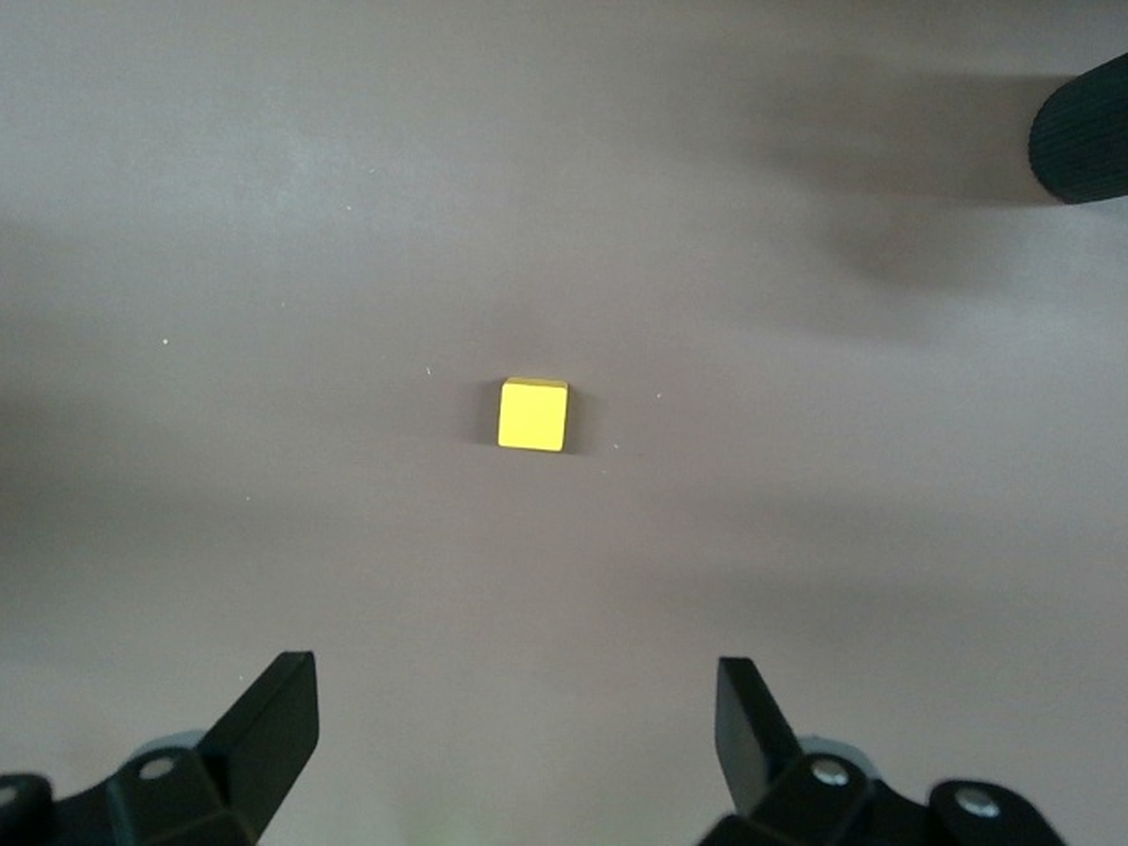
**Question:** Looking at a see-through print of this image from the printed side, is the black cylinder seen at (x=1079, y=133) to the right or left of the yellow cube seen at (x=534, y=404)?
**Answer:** right

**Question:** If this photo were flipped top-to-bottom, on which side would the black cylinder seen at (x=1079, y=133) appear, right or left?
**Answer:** right

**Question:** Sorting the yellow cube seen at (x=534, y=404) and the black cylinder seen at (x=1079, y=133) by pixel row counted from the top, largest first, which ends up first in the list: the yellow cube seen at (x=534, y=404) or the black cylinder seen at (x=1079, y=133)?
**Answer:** the yellow cube

